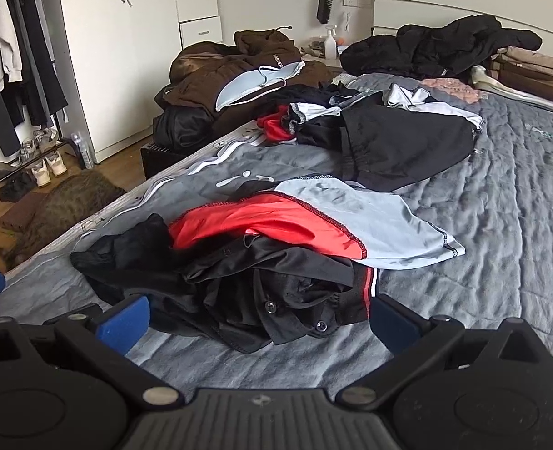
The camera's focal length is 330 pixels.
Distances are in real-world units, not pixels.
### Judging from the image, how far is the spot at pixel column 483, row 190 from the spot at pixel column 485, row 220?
approximately 0.089 m

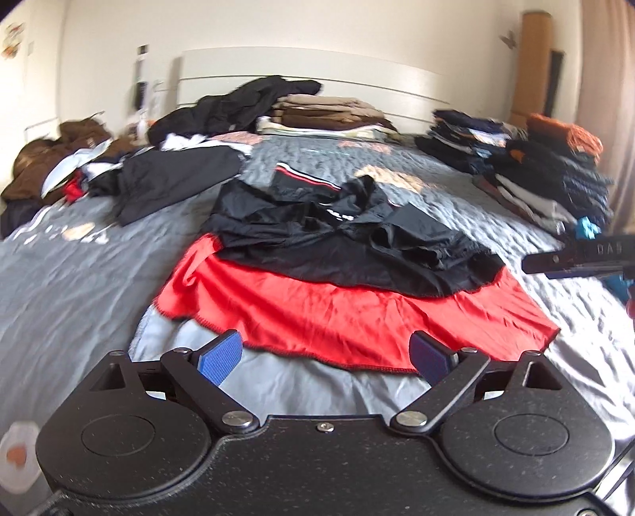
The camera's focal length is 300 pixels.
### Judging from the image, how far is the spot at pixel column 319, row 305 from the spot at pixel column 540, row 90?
approximately 2.137 m

